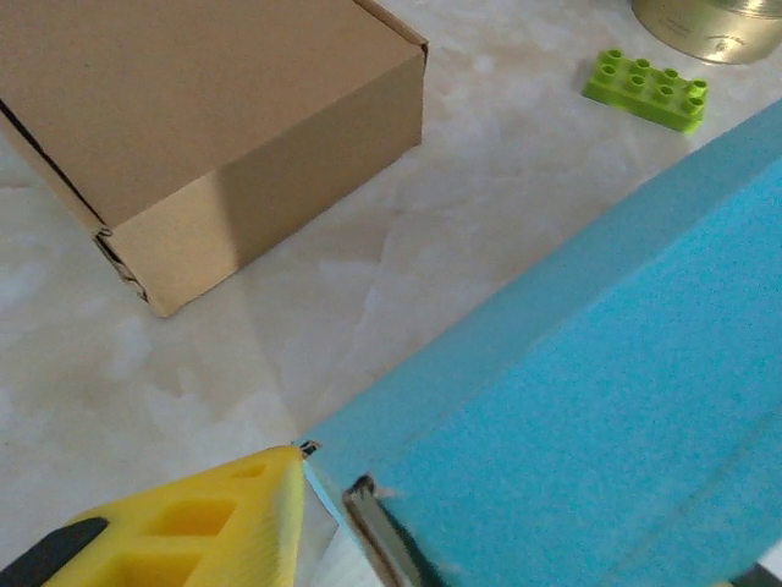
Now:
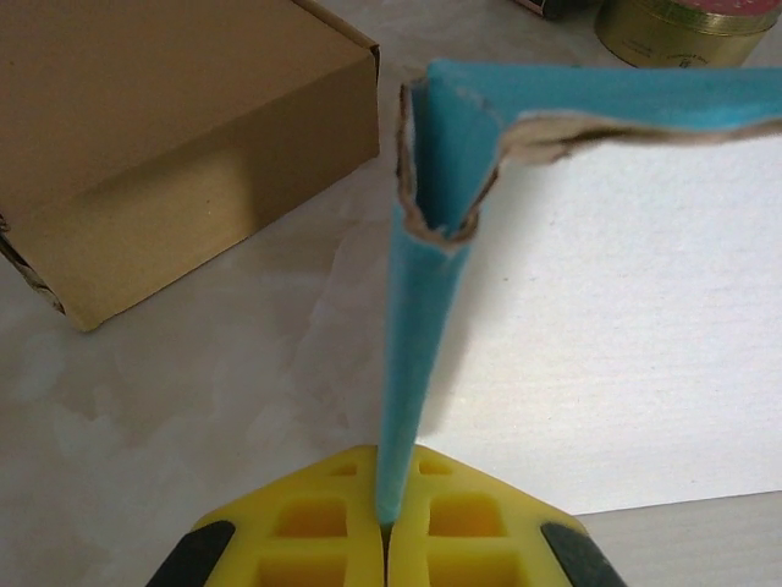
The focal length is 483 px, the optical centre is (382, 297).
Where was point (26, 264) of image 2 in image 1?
[120, 262]
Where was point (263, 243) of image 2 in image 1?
[317, 233]
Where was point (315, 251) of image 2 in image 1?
[365, 240]
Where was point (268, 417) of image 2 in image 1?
[331, 395]
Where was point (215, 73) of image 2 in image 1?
[276, 75]
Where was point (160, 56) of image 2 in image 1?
[223, 57]
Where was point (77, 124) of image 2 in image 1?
[156, 129]
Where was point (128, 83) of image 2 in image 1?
[197, 87]
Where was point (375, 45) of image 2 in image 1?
[425, 42]
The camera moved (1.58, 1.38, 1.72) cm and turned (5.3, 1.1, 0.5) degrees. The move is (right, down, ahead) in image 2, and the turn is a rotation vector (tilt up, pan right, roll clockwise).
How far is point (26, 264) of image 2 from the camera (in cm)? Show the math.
Match in image 1: (120, 262)
Lens distortion: small
With the camera's turn undone = (120, 262) rotated by (-5.3, -1.1, -0.5) degrees = (108, 309)
Disparity in x = 108 - 26 = 82 px
Pixels from centre = 108 - 382 = -274 px
Depth = (focal length × move right - pixels from centre × move ahead) / disparity = (483 × 1.58 - (-274) × 1.72) / 82 = (763.14 - (-471.28)) / 82 = 1234.42 / 82 = 15.1 cm
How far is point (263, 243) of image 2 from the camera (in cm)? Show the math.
Match in image 1: (317, 233)
Lens distortion: small
With the camera's turn undone = (317, 233) rotated by (-5.3, -1.1, -0.5) degrees = (308, 279)
Disparity in x = 308 - 263 = 45 px
Pixels from centre = 308 - 382 = -74 px
Depth = (focal length × move right - pixels from centre × move ahead) / disparity = (483 × 1.58 - (-74) × 1.72) / 45 = (763.14 - (-127.28)) / 45 = 890.42 / 45 = 19.8 cm
